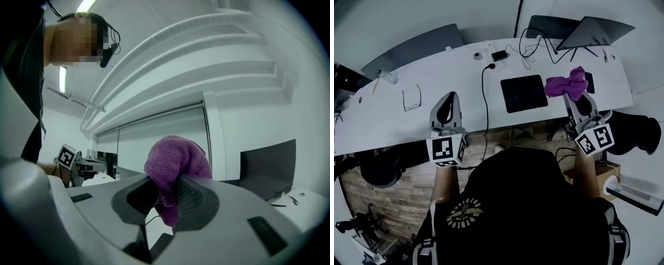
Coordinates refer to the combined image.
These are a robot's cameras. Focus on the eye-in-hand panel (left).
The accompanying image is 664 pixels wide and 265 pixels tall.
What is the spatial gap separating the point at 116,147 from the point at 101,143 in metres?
1.076

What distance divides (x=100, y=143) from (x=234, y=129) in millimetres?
3271

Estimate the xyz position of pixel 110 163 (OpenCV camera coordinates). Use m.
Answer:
(-1.583, 0.890, 1.803)

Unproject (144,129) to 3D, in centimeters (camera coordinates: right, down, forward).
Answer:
(-36.8, -4.4, 123.5)

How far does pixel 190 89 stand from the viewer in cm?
73.8

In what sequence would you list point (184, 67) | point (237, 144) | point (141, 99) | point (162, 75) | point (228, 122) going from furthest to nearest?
point (141, 99)
point (162, 75)
point (184, 67)
point (228, 122)
point (237, 144)

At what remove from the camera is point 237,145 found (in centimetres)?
47.6

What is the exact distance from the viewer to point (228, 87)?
1.872ft

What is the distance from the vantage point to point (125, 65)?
0.558m

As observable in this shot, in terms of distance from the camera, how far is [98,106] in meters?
1.149

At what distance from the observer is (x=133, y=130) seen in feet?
4.480

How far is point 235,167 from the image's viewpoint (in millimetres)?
451

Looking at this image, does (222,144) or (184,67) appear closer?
(222,144)

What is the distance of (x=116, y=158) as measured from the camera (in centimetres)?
159.7

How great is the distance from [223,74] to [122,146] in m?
1.936

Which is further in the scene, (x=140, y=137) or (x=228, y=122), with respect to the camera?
(x=140, y=137)

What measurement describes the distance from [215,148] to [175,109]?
674mm

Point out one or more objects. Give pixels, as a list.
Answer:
- cloth [176, 171]
